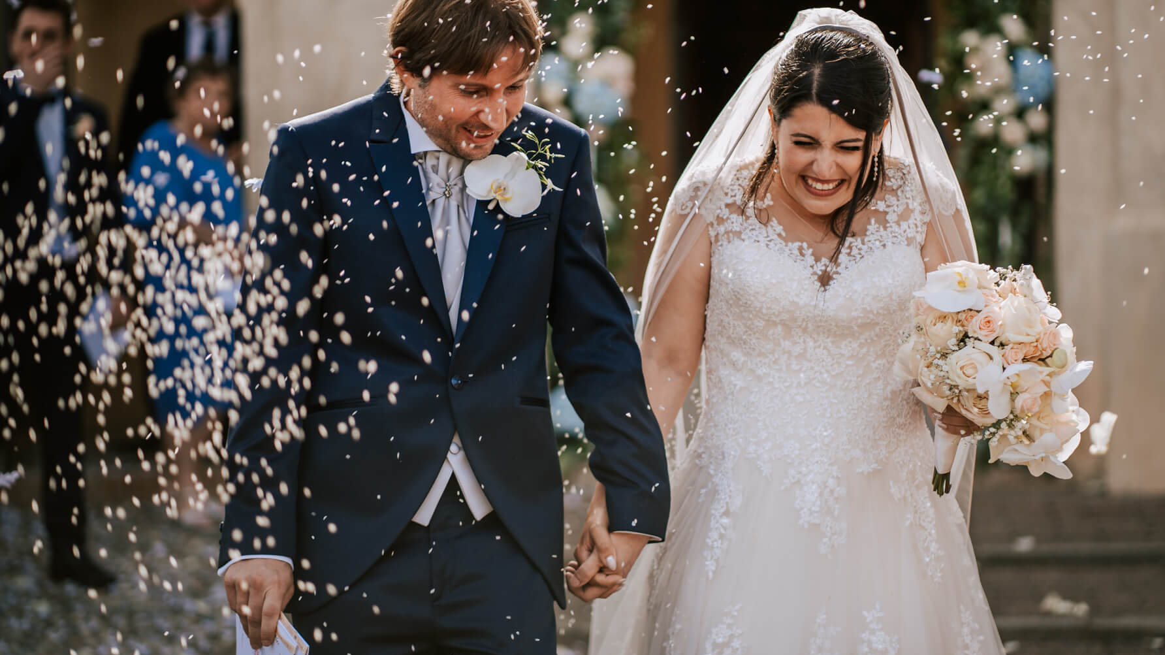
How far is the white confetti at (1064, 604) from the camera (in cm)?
519.5
